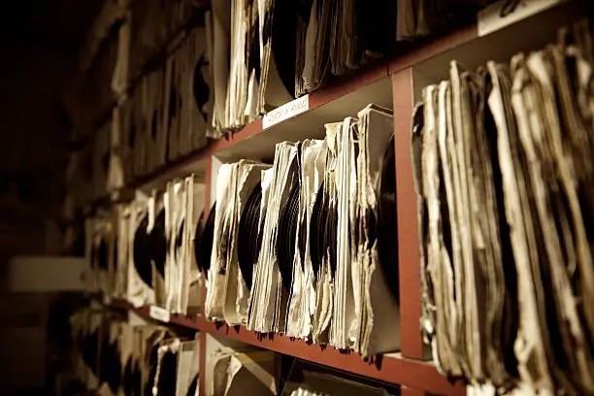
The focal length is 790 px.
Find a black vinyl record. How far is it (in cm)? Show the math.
Position in the image: (388, 221)
Edge pixels: (392, 136), (396, 299)
Apparent size = √((396 − 392)² + (299 − 136)²) = 163 px
Real size ≈ 12.6 cm
Distance from the camera = focal length × real size ÷ apparent size = 790 × 12.6 ÷ 163 = 61.1 cm
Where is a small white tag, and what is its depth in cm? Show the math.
Position in the image: (286, 112)
Edge pixels: (262, 123), (309, 100)
Apparent size = √((309 − 262)² + (123 − 100)²) = 52 px
Real size ≈ 4.8 cm
Distance from the camera = focal length × real size ÷ apparent size = 790 × 4.8 ÷ 52 = 72.9 cm
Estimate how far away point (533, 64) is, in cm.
51.9
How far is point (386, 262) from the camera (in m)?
0.62
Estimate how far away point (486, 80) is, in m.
0.55
